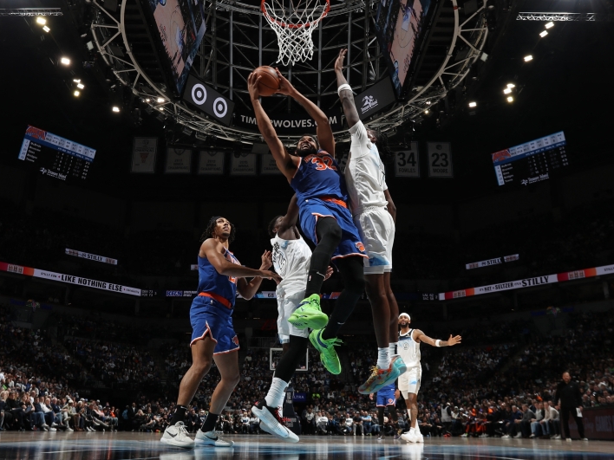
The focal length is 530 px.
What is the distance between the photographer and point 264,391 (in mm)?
23713

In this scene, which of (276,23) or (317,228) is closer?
(317,228)

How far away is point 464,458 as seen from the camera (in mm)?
3058

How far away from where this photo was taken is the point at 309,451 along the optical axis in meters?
4.03

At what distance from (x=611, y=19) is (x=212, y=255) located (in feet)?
50.1

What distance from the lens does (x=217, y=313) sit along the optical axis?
5.24 meters

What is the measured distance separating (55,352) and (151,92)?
1568 cm

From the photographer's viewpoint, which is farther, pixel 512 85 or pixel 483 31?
pixel 512 85

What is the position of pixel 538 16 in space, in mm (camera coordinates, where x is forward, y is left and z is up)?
(14187, -6238, 5780)

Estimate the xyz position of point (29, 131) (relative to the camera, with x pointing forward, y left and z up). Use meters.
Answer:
(23.72, 12.07, 4.30)

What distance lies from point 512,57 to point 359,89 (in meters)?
5.93

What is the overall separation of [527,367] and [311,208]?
932 inches

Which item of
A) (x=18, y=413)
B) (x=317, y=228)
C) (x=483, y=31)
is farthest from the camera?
(x=18, y=413)

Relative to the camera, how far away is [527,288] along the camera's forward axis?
29.4 meters

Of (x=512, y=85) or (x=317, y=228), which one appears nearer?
(x=317, y=228)

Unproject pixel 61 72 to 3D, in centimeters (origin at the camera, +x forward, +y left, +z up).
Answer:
(1686, 761, 489)

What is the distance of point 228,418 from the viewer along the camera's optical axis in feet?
65.5

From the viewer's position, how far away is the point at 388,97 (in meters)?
14.0

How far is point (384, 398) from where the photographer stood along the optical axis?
319 inches

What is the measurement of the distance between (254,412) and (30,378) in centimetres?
1964

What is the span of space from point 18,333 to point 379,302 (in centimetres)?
2500

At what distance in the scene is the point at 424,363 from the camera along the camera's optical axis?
95.2 ft

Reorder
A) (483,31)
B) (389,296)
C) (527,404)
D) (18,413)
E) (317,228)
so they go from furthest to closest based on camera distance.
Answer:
(527,404) → (18,413) → (483,31) → (389,296) → (317,228)
